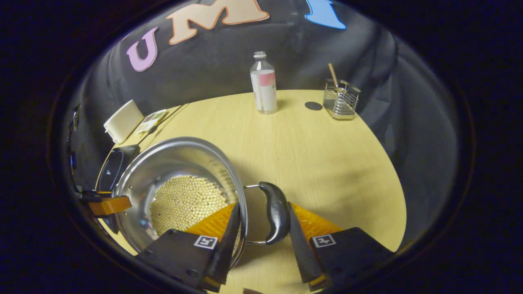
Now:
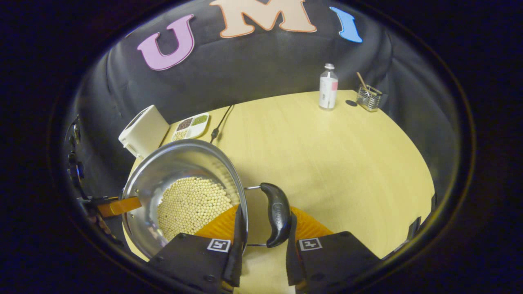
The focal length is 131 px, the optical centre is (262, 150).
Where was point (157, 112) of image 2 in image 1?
[134, 106]
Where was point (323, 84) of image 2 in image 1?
[252, 80]
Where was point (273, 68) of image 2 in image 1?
[221, 66]
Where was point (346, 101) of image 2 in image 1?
[307, 103]
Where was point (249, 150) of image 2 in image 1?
hidden
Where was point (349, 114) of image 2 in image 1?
[294, 120]
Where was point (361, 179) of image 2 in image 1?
hidden
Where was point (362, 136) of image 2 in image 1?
[284, 154]
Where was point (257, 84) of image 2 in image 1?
[207, 83]
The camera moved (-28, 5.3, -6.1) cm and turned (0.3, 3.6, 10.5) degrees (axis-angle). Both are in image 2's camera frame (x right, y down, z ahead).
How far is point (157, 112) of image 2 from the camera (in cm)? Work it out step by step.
Same point in image 1: (134, 106)
Lens distortion: too large to triangulate
Depth by eye: about 40.4 cm
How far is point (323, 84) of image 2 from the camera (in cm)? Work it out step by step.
Same point in image 1: (252, 80)
Lens distortion: too large to triangulate
Depth by eye: about 34.7 cm
